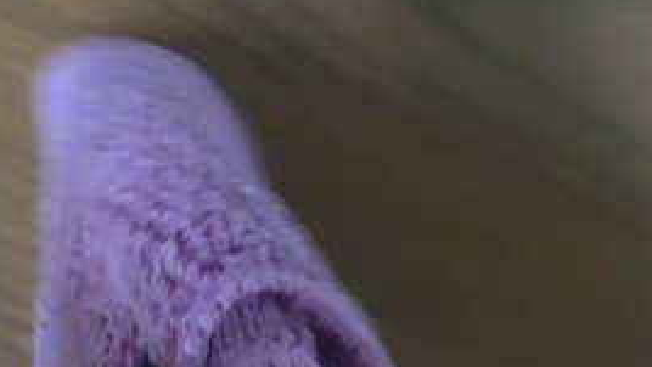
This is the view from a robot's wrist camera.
Along the camera's viewing axis, the spot at (480, 61) is 300 mm out.
A straight line from the spot at (366, 30) to the spot at (555, 66) would be 78 mm long.
The Euclidean distance from the spot at (589, 6) to the spot at (480, 61) measures 58 mm.
In terms of distance to the camera, between the spot at (186, 83) and the spot at (443, 113) the larger belongs to the spot at (443, 113).
The distance from the camera to the spot at (310, 8) is 277 mm.
Along the camera's viewing axis, the spot at (366, 30) is 284 mm out.
The camera sees the spot at (555, 66) at a depth of 313 mm.
The distance between the lens and the spot at (589, 6) is 324 mm.
